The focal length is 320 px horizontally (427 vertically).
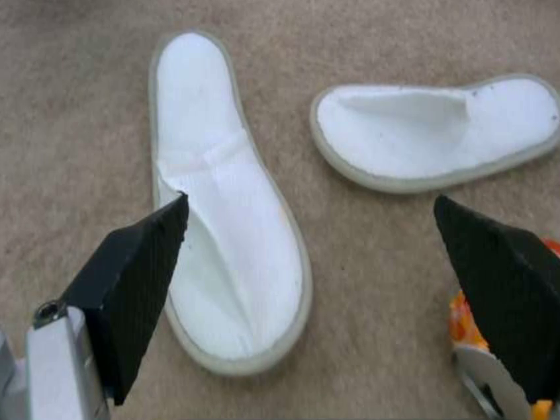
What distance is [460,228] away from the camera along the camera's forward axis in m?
0.106

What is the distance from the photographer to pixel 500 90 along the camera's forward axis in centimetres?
31.9

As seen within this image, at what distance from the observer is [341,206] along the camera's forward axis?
28.5 centimetres

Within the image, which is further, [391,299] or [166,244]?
[391,299]

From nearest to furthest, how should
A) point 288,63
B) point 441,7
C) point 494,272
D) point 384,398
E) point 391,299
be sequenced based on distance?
point 494,272, point 384,398, point 391,299, point 288,63, point 441,7

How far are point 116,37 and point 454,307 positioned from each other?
1.376 ft

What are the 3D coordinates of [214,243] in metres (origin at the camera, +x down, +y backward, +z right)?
(0.019, -0.233, -0.049)

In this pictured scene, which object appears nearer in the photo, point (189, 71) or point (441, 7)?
point (189, 71)

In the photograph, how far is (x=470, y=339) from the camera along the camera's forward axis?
20.1 centimetres

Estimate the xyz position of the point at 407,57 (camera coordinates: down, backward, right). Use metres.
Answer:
(-0.141, -0.384, 0.157)

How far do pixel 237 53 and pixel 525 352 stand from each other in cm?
35.9

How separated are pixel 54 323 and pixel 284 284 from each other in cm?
16.2

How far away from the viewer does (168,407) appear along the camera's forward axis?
8.34 inches

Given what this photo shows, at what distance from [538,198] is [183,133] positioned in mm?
337

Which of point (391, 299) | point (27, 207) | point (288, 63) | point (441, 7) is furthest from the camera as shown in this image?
point (441, 7)

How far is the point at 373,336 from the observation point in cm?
23.5

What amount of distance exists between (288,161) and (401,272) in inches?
5.04

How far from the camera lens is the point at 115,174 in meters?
0.296

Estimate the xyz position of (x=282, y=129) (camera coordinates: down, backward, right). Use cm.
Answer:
(-6.2, -32.5, 0.3)

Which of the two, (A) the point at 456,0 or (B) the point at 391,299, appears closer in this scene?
(B) the point at 391,299

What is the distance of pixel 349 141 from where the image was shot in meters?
0.289

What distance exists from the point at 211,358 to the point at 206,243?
2.42 inches

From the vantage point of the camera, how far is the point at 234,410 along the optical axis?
21.2 centimetres
